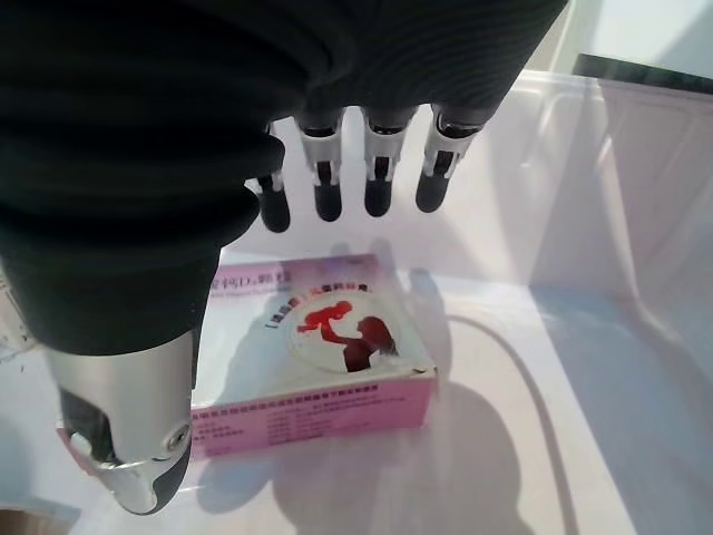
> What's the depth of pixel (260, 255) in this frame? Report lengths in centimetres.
22.4 centimetres
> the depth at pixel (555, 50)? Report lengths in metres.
0.190 metres
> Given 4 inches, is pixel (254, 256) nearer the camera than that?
no
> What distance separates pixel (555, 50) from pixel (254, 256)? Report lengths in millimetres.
211 millimetres
